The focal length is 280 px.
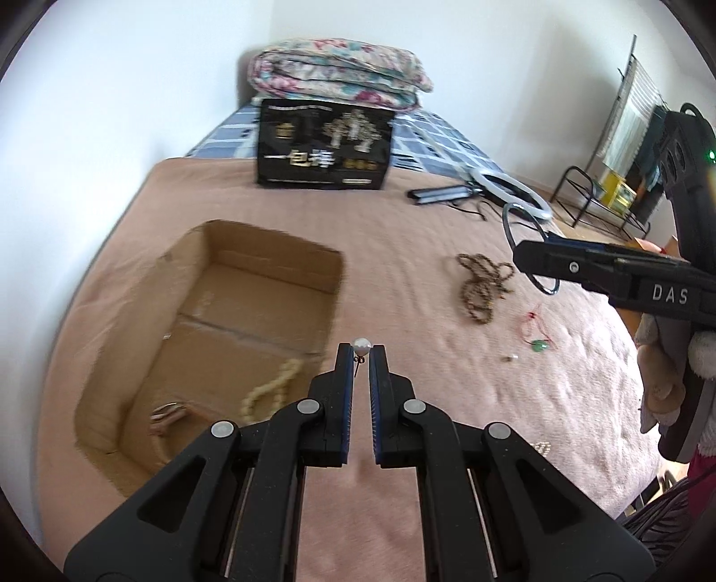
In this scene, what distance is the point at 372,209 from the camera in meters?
0.446

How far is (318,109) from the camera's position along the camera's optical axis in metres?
0.377

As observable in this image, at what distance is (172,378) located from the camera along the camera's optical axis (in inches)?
7.80

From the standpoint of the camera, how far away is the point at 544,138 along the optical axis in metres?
1.518

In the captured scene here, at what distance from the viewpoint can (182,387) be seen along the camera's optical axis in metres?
0.196

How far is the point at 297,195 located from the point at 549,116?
2064 millimetres

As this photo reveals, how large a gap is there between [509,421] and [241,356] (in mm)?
277

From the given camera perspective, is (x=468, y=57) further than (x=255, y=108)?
Yes

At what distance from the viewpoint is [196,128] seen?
0.571 metres

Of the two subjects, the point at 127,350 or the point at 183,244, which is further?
the point at 183,244

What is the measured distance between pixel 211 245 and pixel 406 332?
0.237 m

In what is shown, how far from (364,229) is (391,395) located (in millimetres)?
340

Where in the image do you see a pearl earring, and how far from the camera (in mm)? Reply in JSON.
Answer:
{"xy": [361, 346], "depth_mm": 122}

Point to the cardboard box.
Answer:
(331, 286)

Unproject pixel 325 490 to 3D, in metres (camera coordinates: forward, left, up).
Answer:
(0.172, 0.027, -0.165)

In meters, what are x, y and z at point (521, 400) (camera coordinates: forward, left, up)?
(0.250, -0.182, -0.132)

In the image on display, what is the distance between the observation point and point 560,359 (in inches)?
11.70

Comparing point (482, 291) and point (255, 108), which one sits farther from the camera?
point (255, 108)

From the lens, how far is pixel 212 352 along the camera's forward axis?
0.226 m
